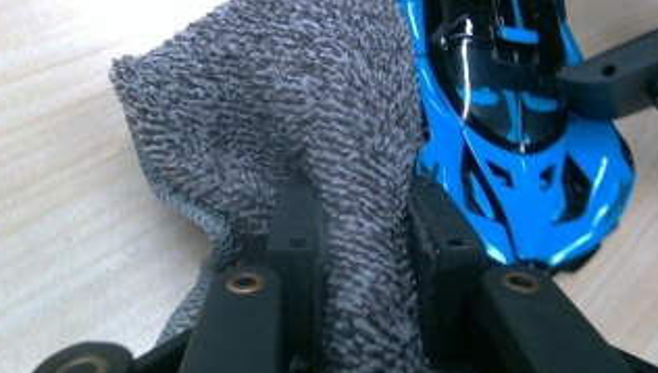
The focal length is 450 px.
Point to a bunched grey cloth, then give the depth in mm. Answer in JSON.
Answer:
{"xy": [290, 130], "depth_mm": 88}

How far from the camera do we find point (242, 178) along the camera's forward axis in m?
0.094

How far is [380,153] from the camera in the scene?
88 millimetres

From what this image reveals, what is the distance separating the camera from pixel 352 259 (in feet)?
0.259

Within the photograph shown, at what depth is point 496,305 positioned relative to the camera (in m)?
0.063

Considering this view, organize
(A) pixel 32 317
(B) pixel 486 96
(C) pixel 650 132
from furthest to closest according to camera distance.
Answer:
(C) pixel 650 132 → (B) pixel 486 96 → (A) pixel 32 317

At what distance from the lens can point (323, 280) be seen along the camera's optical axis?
0.077m

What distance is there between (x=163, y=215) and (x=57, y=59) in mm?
67

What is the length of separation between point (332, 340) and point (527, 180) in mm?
77

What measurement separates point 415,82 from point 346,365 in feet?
0.202

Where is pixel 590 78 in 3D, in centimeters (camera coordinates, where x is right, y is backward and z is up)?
(6.9, -12.0, 2.9)

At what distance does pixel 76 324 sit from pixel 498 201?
11.2 centimetres

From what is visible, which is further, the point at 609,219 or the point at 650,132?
the point at 650,132

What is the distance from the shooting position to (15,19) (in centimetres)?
14.7

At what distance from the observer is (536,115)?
129 mm

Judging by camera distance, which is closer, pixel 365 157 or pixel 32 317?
pixel 365 157

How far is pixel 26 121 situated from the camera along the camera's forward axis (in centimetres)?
13.0

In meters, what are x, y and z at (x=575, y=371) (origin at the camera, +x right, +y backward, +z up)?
(0.028, -0.052, -0.021)
